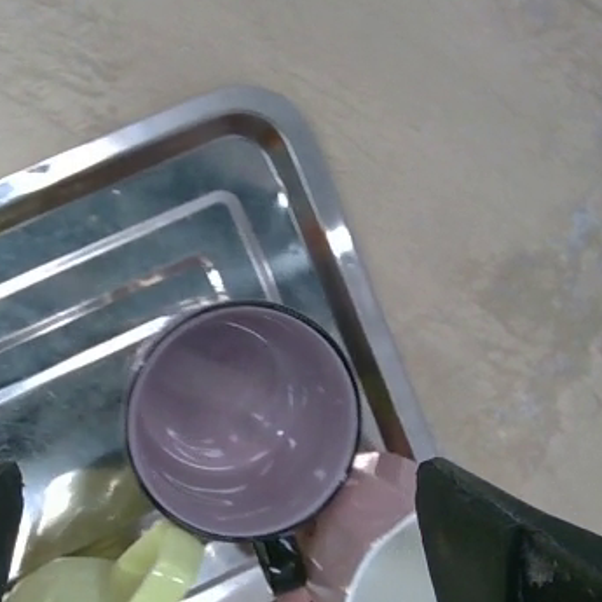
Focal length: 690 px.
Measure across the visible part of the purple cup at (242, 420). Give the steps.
Actual size ≈ 8.9 cm
Endpoints: (195, 533), (289, 310)
Apparent size = √((289 - 195)² + (533 - 310)²) = 242 px
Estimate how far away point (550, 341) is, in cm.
36.1
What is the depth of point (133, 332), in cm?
32.8
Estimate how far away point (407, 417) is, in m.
0.343
